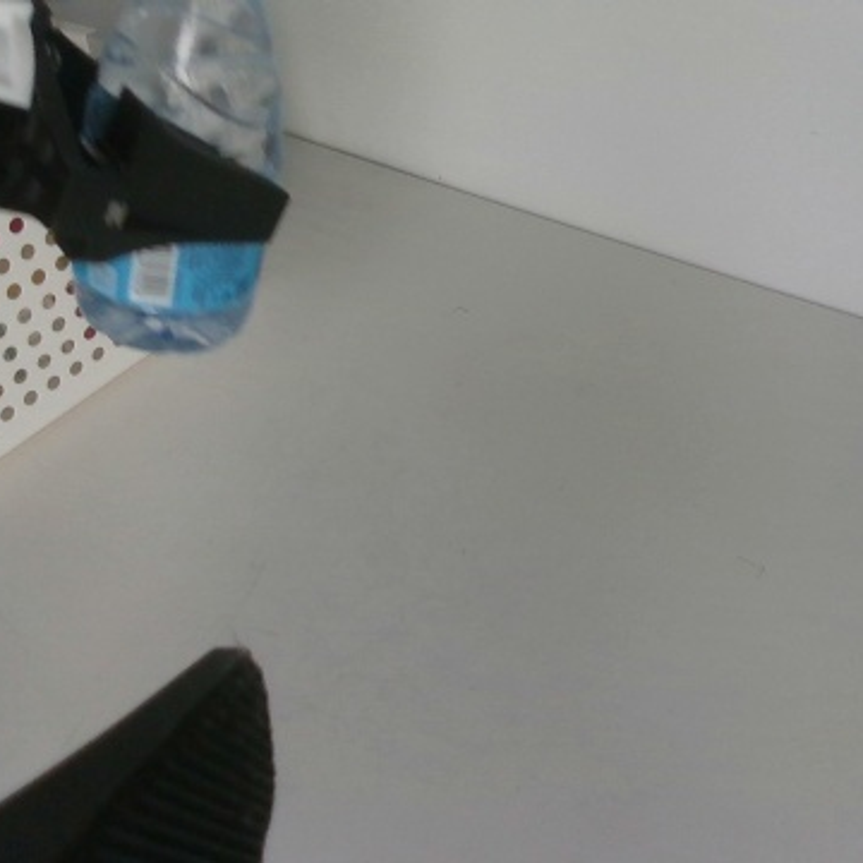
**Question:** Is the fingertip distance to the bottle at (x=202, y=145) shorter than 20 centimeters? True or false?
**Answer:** False

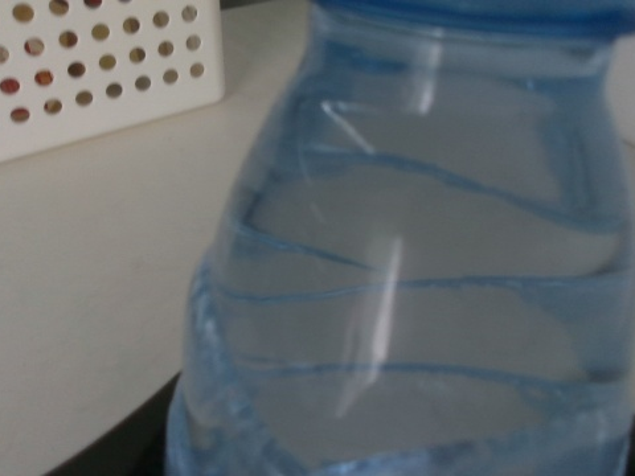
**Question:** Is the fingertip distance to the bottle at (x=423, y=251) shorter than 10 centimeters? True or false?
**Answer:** False

